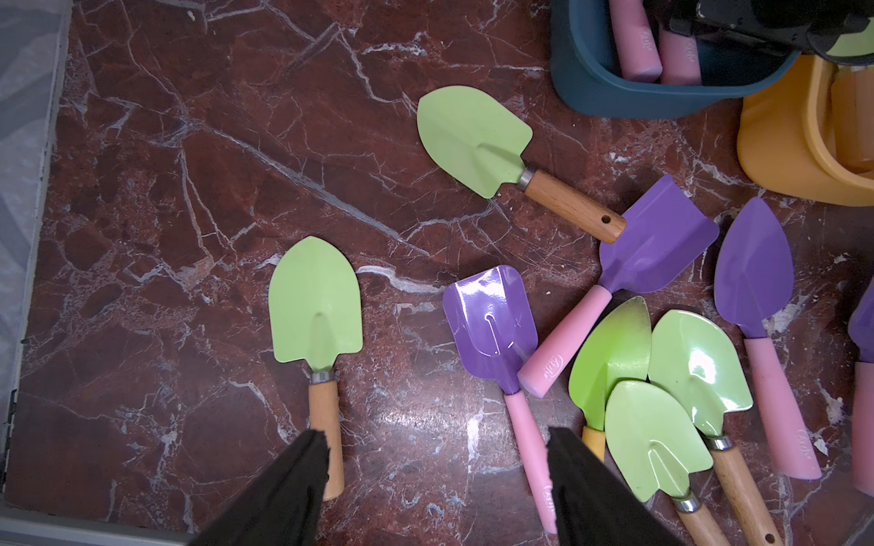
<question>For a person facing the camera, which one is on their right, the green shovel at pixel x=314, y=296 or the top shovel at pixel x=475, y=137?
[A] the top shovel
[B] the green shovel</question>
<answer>[B] the green shovel</answer>
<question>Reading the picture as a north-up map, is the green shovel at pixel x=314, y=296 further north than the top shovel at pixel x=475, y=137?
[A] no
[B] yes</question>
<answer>[A] no</answer>
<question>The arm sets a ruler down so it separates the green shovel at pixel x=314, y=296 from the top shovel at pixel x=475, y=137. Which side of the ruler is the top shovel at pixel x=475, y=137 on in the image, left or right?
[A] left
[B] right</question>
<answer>[B] right</answer>
